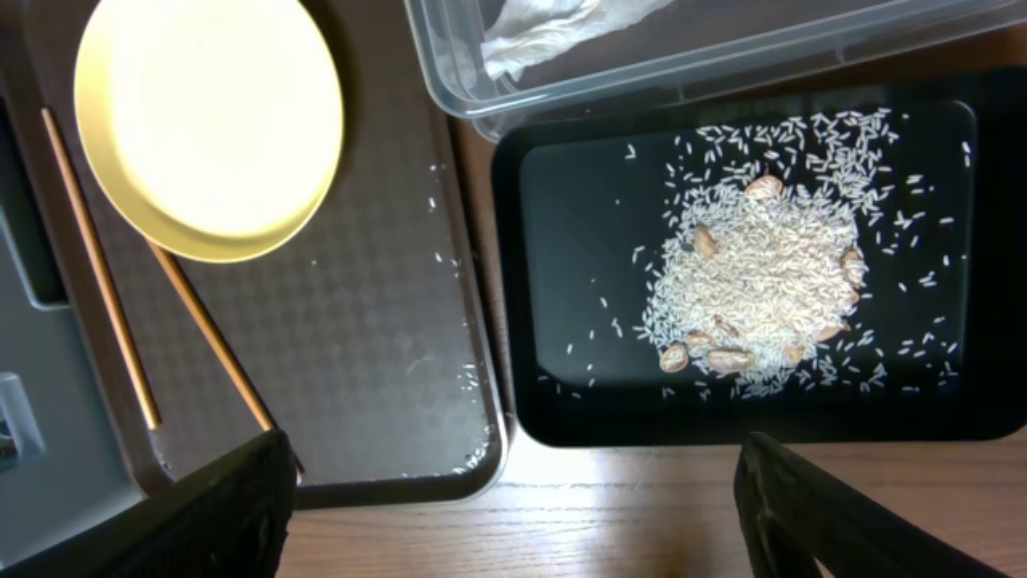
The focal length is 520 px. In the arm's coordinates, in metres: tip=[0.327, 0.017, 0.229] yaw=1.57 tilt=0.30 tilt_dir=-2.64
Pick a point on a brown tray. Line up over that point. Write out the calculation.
Brown tray: pixel (347, 315)
Spot straight below the gripper: (566, 279)
Gap right in the image ~ -0.148 m
Gap up in the image ~ -0.029 m
Image right, in the arm's axes = (cos(yaw), sin(yaw)) = (cos(1.57), sin(1.57)) = (0.001, 1.000)
Image up, in the arm's axes = (-sin(yaw), cos(yaw)) = (-1.000, 0.001)
Move = gap right * image right + gap up * image up = -0.148 * (0.001, 1.000) + (-0.029) * (-1.000, 0.001) = (0.029, -0.148) m
Target = tip + move = (0.327, 0.017) + (0.029, -0.148) = (0.356, -0.131) m
Distance to move = sqrt(0.029**2 + (-0.148)**2) = 0.151 m
Already lined up (within 0.02 m)? 0.151 >= 0.02, so no
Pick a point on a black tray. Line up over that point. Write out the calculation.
Black tray: pixel (572, 235)
Spot straight below the gripper: (566, 279)
Gap right in the image ~ 0.003 m
Gap up in the image ~ 0.028 m
Image right, in the arm's axes = (cos(yaw), sin(yaw)) = (cos(1.57), sin(1.57)) = (0.001, 1.000)
Image up, in the arm's axes = (-sin(yaw), cos(yaw)) = (-1.000, 0.001)
Move = gap right * image right + gap up * image up = 0.003 * (0.001, 1.000) + 0.028 * (-1.000, 0.001) = (-0.028, 0.003) m
Target = tip + move = (0.327, 0.017) + (-0.028, 0.003) = (0.299, 0.020) m
Distance to move = sqrt((-0.028)**2 + 0.003**2) = 0.028 m
Already lined up (within 0.02 m)? 0.028 >= 0.02, so no
